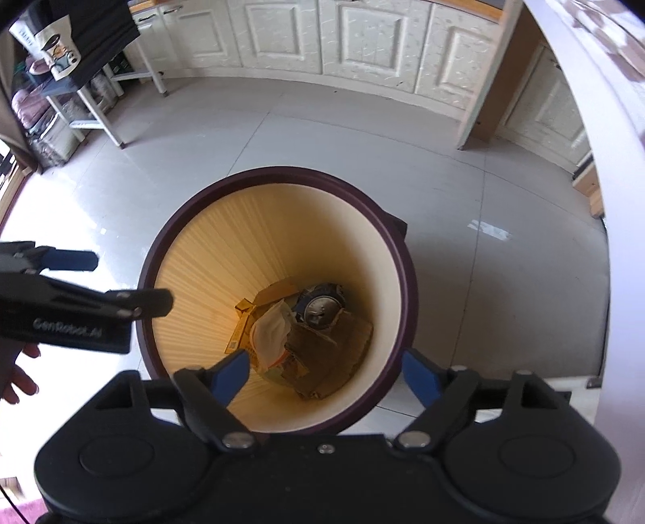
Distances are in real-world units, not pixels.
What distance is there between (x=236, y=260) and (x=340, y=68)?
35.58 inches

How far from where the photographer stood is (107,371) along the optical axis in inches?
27.01

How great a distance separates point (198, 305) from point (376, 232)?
218 millimetres

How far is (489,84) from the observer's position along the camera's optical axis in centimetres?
59.0

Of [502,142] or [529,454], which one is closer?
[529,454]

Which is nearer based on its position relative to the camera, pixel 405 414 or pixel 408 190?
pixel 405 414

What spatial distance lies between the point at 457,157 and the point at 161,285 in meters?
0.925

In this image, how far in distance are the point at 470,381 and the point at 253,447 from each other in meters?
0.067

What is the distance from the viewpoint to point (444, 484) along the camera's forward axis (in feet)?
0.141

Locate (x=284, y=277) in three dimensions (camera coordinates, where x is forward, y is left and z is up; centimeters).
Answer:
(49.0, 7.4, 0.4)

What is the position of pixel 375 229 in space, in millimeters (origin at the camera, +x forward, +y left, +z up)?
(254, -40, 44)

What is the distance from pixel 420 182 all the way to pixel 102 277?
1.056 meters

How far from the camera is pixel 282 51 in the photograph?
33.72 inches

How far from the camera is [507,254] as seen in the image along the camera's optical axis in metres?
0.754

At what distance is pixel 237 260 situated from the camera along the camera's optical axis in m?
0.364

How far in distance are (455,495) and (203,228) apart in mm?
301

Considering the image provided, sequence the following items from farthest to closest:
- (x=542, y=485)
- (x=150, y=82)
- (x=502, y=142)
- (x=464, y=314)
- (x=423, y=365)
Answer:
(x=150, y=82) > (x=502, y=142) > (x=464, y=314) > (x=423, y=365) > (x=542, y=485)

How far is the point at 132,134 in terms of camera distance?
0.976 metres

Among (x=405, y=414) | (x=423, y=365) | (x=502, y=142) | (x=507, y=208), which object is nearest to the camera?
(x=423, y=365)

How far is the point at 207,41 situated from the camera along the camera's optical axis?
0.842 metres

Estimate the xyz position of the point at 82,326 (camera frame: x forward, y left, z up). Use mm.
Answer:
(108, 119, -22)

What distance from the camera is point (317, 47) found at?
80.6 cm
